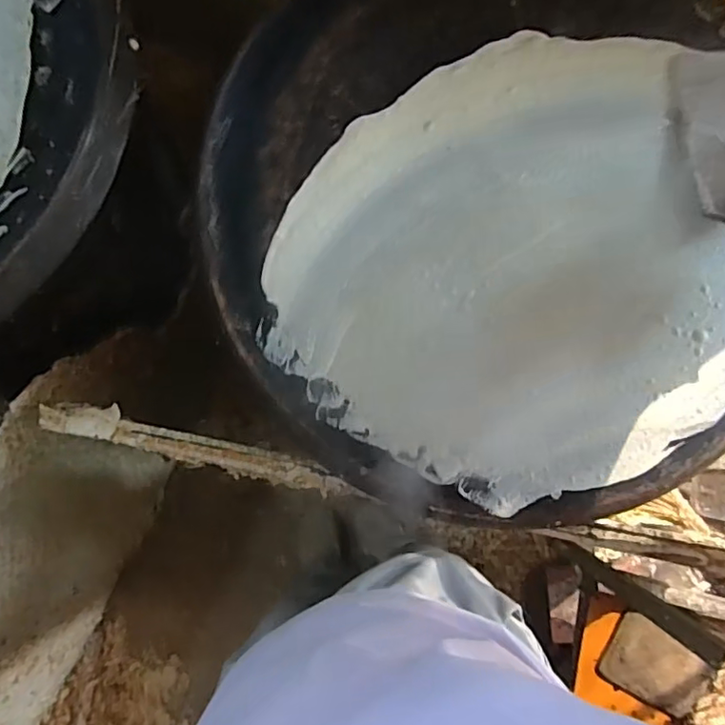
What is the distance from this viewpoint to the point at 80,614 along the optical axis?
1056mm

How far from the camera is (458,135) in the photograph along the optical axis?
56.6 centimetres

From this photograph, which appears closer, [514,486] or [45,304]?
[514,486]

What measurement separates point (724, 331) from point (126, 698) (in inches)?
49.99

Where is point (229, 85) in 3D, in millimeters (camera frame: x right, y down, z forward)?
(-133, -278, 583)

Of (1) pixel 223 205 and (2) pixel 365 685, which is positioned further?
(1) pixel 223 205

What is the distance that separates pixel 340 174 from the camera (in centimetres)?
56.3

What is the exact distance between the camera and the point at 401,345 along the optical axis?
54.3 cm

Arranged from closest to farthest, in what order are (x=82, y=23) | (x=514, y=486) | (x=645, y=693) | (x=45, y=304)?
(x=514, y=486), (x=82, y=23), (x=45, y=304), (x=645, y=693)

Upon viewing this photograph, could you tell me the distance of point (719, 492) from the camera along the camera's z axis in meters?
1.237

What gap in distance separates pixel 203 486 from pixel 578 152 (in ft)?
3.343

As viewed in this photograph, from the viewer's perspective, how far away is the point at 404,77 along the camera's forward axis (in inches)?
22.92

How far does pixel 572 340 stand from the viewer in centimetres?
54.1

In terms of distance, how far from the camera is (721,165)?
1.782 ft

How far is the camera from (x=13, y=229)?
0.559 metres

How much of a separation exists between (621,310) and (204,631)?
1.092 metres

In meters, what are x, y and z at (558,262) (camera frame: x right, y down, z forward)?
(0.191, -0.097, 0.548)

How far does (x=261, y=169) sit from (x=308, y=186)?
0.050 meters

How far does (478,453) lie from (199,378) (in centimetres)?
87.9

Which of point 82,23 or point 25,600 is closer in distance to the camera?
point 82,23

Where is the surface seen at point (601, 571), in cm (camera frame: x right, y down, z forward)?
(43.9, 38.2, 102.1)

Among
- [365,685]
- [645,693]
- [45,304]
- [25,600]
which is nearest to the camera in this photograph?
[365,685]

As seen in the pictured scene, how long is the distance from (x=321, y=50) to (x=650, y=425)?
0.496m
